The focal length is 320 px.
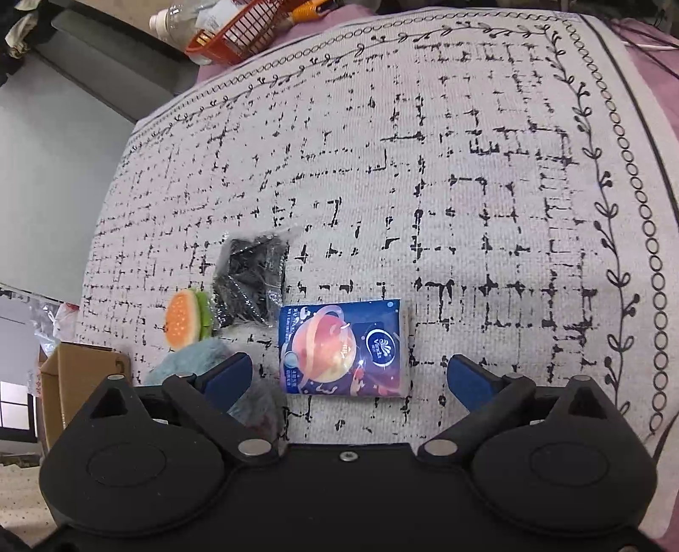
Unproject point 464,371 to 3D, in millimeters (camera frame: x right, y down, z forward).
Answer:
(44, 35, 112)

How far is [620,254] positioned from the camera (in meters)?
0.14

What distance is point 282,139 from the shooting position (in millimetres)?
265

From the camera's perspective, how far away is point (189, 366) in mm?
141

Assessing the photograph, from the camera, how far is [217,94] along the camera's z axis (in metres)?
0.34

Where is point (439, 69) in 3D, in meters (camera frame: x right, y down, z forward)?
(0.074, -0.173, 0.211)

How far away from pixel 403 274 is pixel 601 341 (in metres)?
0.12

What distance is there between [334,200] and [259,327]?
10.5cm

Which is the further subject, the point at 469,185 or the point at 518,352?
the point at 469,185

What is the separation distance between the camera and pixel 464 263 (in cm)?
17.1

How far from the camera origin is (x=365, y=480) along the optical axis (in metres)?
0.05

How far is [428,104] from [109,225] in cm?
47.9

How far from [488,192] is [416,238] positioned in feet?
0.18

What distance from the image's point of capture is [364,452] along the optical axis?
57 mm

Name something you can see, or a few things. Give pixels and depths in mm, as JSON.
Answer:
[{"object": "plush toy", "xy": [191, 361], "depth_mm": 142}, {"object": "burger plush", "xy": [184, 319], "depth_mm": 231}, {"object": "tissue pack", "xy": [343, 347], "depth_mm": 163}]

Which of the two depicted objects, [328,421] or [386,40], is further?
[386,40]

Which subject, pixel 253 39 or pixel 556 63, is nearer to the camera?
pixel 556 63

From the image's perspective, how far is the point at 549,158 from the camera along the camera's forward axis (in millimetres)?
165
